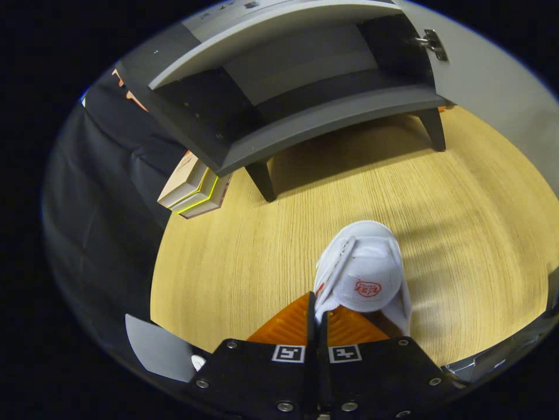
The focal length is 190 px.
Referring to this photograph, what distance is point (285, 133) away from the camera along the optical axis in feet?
0.730

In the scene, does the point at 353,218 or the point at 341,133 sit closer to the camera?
the point at 353,218

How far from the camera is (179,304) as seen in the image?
12.99 inches

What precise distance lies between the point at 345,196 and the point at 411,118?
0.250 metres

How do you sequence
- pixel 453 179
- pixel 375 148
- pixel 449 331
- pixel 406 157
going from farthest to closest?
pixel 375 148, pixel 406 157, pixel 453 179, pixel 449 331

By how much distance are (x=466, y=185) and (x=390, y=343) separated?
241mm

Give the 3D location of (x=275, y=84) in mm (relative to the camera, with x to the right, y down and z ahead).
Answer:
(-30, -331, 352)

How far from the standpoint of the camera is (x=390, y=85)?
190mm

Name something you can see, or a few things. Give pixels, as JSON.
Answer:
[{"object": "open grey cabinet", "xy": [301, 99]}, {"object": "white shoe", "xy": [363, 274]}]

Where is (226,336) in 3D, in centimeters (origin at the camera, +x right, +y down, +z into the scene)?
(-9.7, 21.9, 22.8)

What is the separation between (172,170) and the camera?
76.6cm

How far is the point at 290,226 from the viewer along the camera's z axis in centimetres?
27.8

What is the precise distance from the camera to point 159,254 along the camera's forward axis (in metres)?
0.504

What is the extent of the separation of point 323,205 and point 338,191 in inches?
1.30

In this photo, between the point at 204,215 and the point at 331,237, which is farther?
the point at 204,215

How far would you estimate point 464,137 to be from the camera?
183 millimetres

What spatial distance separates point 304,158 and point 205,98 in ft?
0.754

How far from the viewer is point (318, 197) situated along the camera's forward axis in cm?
27.9
